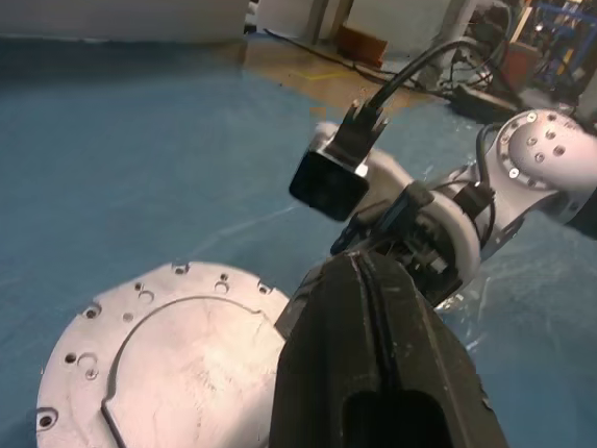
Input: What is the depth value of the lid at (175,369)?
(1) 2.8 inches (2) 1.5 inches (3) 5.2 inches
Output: (3)
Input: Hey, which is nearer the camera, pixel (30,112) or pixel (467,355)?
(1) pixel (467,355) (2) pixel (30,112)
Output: (1)
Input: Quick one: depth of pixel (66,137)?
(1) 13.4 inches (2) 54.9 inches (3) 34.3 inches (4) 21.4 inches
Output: (1)
